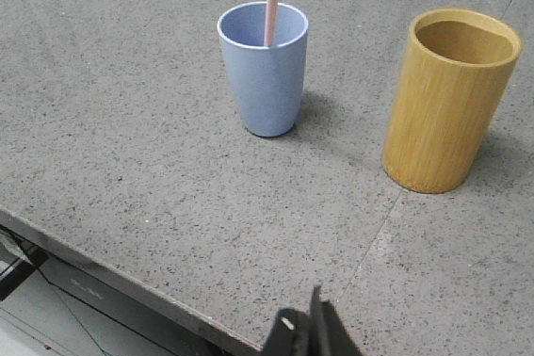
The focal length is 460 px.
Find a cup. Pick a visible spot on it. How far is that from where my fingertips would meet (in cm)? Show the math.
Where the fingertips would meet: at (310, 342), depth ≈ 11.7 cm
Cup: at (265, 74), depth ≈ 39.6 cm
Forward = object depth - fingertip depth = 39.6 - 11.7 = 27.9 cm
Right of the fingertips ≈ -3.1 cm
Down from the fingertips ≈ -15.1 cm
Straight-line distance = √(forward² + right² + down²) = √(27.9² + (-3.1)² + (-15.1)²) = 31.9 cm
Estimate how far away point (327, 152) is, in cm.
45.4
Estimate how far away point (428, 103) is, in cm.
35.1
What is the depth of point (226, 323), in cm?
33.6
